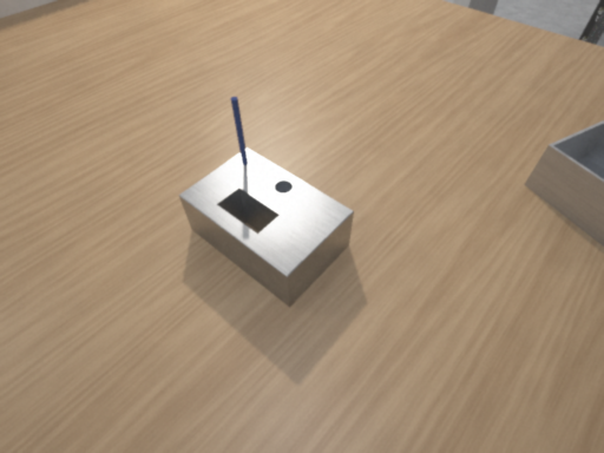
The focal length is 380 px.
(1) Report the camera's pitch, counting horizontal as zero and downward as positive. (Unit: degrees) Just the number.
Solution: 51
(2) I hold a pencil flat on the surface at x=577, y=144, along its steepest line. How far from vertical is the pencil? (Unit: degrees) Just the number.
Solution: 0
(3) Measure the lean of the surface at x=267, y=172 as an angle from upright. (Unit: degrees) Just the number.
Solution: 90
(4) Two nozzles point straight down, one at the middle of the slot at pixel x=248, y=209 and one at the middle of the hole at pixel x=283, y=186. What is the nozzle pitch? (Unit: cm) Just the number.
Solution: 3
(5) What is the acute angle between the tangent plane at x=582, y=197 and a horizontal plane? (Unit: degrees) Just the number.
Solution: 90
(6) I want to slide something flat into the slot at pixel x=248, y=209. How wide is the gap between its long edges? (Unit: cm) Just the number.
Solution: 2
